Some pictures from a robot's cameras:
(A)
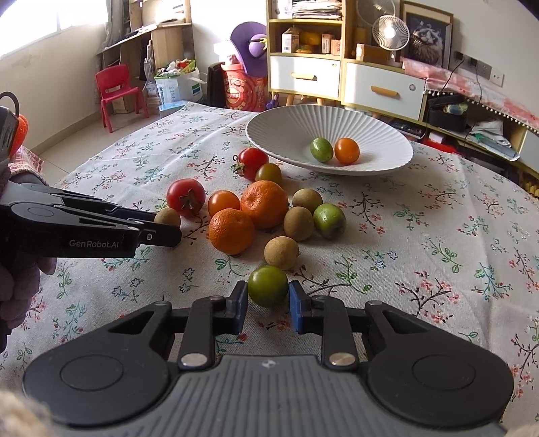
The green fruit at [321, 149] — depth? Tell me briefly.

27.6 cm or so.

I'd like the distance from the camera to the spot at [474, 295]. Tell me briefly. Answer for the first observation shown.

Depth: 14.2 cm.

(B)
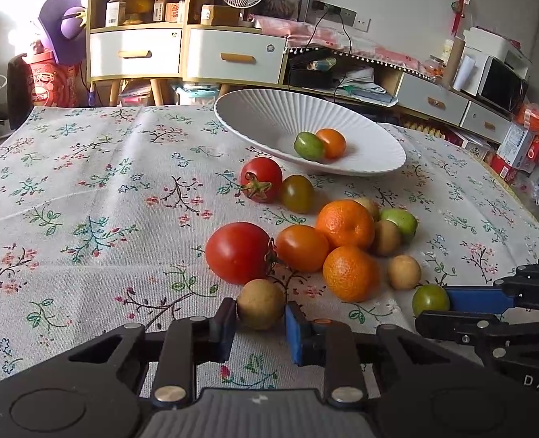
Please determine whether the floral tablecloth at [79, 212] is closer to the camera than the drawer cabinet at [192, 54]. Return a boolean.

True

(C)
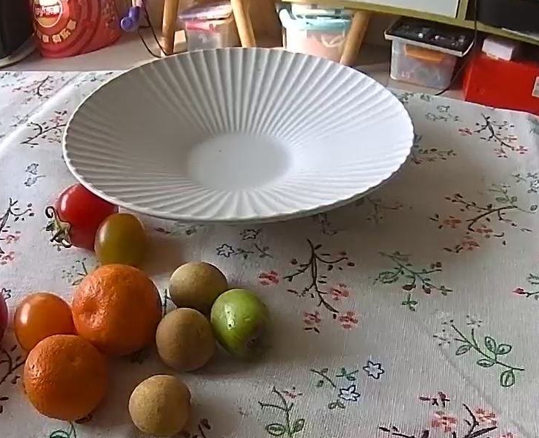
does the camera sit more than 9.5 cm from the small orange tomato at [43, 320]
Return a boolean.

True

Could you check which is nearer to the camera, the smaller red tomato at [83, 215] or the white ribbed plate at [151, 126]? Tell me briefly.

The smaller red tomato is the nearer one.

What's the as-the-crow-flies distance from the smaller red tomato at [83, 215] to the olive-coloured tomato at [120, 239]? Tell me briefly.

2.7 cm

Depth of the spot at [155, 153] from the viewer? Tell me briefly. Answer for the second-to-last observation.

26.8 cm.

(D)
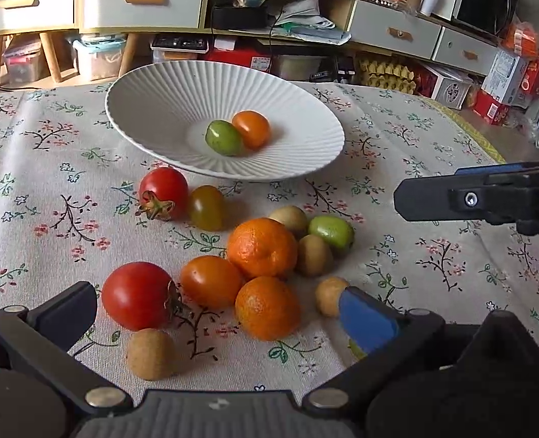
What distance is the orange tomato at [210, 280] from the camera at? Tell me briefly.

Close to 20.3 cm.

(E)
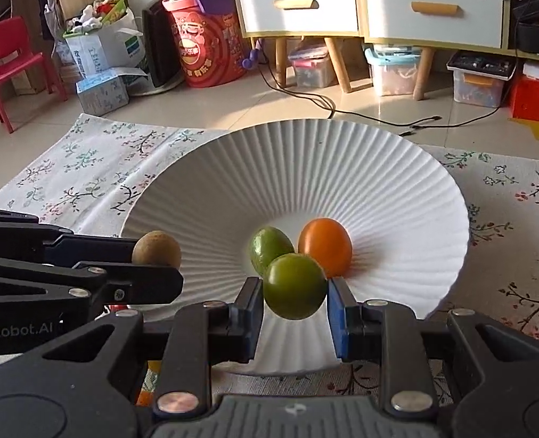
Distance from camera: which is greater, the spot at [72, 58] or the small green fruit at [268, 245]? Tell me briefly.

That's the spot at [72, 58].

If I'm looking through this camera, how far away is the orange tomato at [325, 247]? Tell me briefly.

Close to 21.8 cm.

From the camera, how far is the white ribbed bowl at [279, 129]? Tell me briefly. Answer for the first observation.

Depth: 31.6 cm.

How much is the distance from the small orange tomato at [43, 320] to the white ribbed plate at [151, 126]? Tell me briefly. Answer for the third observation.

16.5 cm or so.

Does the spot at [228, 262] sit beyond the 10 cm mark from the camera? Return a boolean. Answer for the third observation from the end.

True

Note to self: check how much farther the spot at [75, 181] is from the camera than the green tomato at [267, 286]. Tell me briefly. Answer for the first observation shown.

About 17.9 cm further away.

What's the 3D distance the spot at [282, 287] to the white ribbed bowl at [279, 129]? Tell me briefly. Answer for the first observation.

24.4 cm or so.

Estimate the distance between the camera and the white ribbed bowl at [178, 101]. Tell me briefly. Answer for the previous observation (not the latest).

Approximately 34.3 cm.

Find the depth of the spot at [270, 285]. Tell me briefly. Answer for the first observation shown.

Close to 13.5 cm.

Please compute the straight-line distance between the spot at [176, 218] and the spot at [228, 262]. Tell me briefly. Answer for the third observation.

approx 4.2 cm

